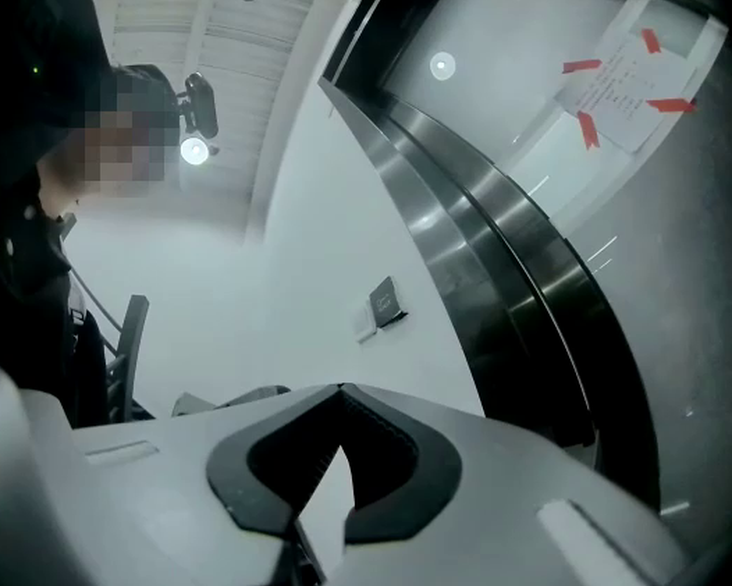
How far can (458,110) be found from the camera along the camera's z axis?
514 millimetres

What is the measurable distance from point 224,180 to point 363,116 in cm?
546.1

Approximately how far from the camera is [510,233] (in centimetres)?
40.4

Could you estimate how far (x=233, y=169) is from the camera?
157.87 inches

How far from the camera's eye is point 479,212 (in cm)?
46.5

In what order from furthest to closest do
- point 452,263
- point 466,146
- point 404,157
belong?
point 466,146 > point 404,157 > point 452,263

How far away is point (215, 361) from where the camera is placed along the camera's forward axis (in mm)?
2717

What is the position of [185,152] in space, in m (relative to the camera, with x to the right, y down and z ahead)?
(-4.058, -3.221, 3.220)

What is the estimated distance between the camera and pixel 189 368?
8.151 ft

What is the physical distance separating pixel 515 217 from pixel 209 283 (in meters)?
4.287

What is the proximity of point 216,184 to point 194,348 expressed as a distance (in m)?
4.052

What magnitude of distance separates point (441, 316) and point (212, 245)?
15.634ft

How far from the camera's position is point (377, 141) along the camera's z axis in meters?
0.473

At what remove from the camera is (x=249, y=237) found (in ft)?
13.560

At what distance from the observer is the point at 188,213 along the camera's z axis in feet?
12.005

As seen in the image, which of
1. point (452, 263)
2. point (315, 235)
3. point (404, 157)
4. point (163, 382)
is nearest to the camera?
point (452, 263)

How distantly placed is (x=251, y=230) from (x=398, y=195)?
15.863 feet

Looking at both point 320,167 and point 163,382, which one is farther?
point 163,382

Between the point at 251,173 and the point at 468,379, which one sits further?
the point at 251,173

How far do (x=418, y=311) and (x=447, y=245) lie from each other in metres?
0.150

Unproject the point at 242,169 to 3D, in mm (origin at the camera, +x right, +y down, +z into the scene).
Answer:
(-2921, -2990, 4083)

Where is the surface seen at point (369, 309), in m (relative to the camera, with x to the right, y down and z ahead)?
(0.009, 0.042, 0.529)

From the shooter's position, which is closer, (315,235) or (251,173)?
(315,235)
